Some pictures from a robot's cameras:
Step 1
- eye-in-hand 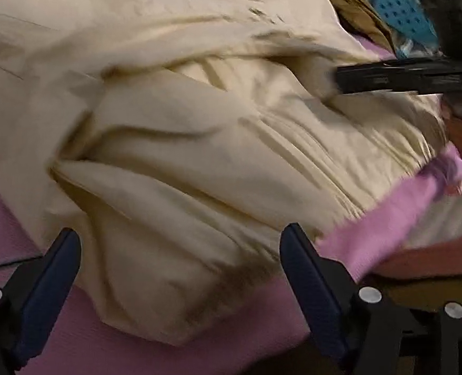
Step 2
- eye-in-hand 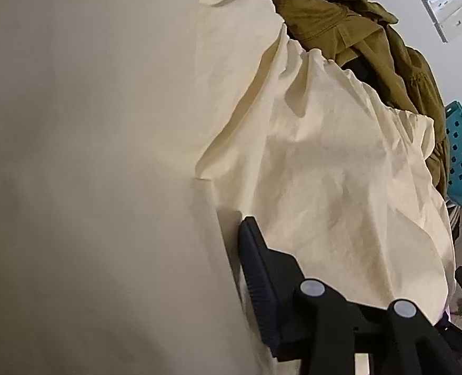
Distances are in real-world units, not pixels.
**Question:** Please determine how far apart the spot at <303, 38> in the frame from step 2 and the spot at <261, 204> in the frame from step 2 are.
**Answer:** Looks like 0.219 meters.

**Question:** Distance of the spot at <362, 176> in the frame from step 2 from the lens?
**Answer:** 0.169 meters from the camera.

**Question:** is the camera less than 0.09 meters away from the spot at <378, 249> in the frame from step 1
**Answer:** no

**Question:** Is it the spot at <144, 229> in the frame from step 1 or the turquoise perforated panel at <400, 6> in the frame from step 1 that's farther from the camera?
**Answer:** My answer is the turquoise perforated panel at <400, 6> in the frame from step 1.

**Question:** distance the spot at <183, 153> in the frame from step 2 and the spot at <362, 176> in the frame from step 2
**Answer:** Around 0.109 meters, point to point.

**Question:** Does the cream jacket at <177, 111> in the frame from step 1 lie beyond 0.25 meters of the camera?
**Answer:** no

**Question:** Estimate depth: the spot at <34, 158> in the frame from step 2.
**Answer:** Estimated at 0.069 meters.

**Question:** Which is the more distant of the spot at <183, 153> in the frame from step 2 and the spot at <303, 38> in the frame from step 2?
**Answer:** The spot at <303, 38> in the frame from step 2, it's more distant.

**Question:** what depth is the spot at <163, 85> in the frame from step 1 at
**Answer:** Roughly 0.204 meters from the viewpoint.

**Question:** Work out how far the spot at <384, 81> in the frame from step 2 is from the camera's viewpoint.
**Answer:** It's about 0.332 meters away.

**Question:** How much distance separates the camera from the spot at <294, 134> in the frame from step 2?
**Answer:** That's 0.158 meters.

